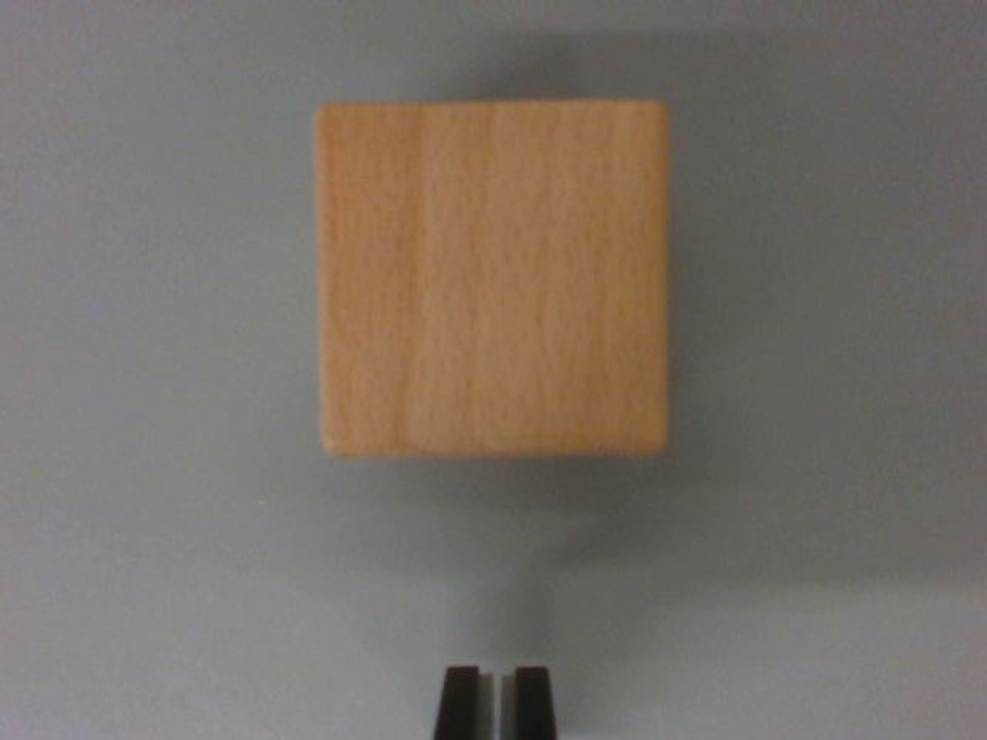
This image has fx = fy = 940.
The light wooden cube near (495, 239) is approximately 4.3 cm in width.
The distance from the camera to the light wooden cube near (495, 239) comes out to 11.7 cm.
